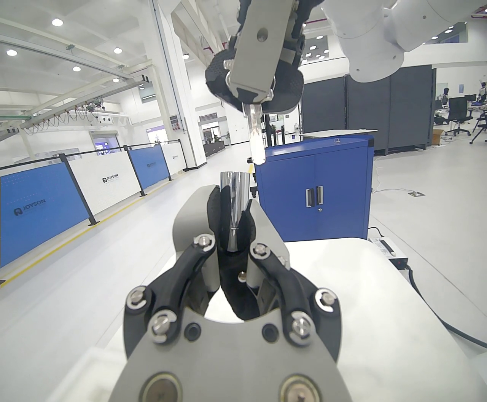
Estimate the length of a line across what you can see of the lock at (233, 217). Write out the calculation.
Actual size ≈ 4.9 cm
Edges: (232, 251), (235, 171)
Apparent size = √((235 − 232)² + (251 − 171)²) = 80 px
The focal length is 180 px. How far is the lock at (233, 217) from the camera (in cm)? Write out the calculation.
Distance = focal length × actual size ÷ apparent size = 180 × 4.9 ÷ 80 = 11.0 cm
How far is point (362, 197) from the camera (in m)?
0.996
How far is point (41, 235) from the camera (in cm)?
227.8
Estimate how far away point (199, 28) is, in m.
4.387
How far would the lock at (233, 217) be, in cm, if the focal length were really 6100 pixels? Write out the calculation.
Distance = focal length × actual size ÷ apparent size = 6100 × 4.9 ÷ 80 = 373.6 cm
